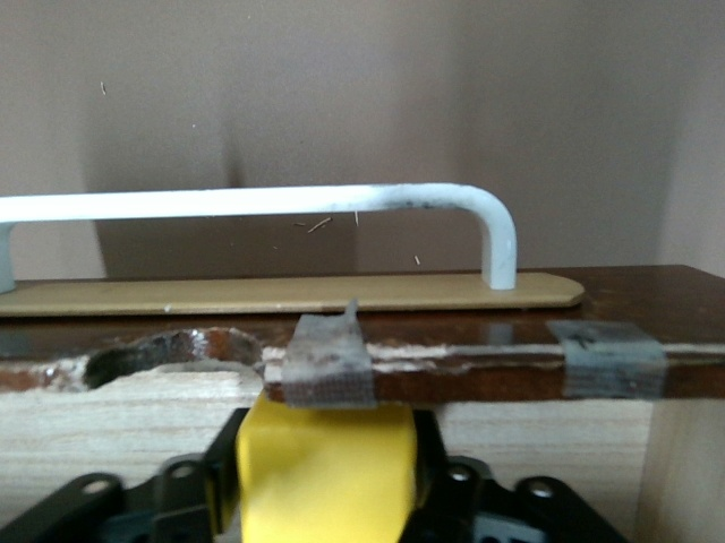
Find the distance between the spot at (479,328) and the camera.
That's 10.8 centimeters.
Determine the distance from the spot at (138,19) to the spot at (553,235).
It comes to 27.5 centimeters.
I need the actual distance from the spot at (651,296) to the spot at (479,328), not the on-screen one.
Approximately 5.9 centimeters.
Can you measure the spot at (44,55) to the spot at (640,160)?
About 35.5 centimeters.
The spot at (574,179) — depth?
26.2 centimeters, roughly.
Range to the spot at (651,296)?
Roughly 12.7 centimeters.
